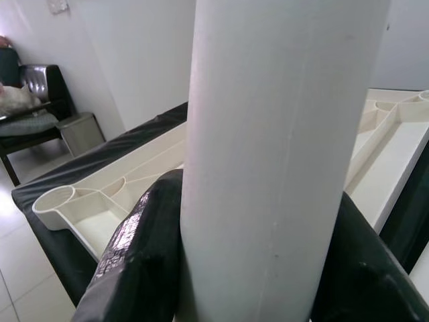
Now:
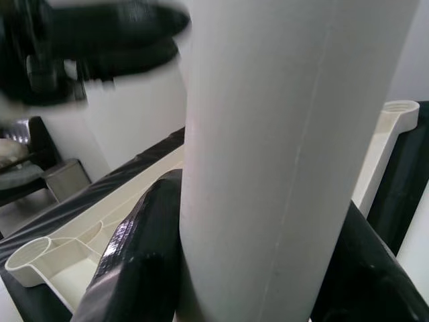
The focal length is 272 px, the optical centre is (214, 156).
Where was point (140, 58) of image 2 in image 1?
out of view
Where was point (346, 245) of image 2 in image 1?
on the gripper
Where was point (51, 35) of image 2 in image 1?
out of view
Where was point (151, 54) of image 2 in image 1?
out of view
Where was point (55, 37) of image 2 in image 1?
out of view
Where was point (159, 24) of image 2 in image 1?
out of view
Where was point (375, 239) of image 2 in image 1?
on the gripper
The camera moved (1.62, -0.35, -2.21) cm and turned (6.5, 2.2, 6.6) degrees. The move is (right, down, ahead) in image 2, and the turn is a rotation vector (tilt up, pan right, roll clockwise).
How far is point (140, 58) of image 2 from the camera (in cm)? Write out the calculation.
In image 1: out of view, so can't triangulate
Estimated depth: about 13.8 cm
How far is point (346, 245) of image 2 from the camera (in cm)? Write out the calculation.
In image 1: it moves with the camera, so can't triangulate
Estimated depth: about 5.8 cm
